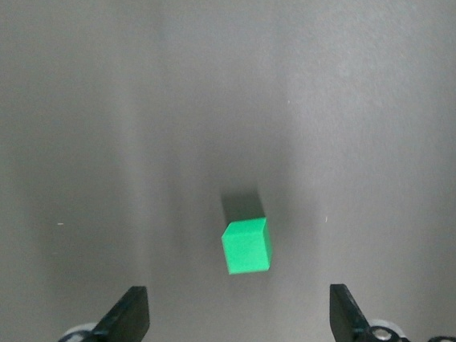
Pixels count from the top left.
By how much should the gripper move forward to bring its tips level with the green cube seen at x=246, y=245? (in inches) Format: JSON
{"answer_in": 3.9}
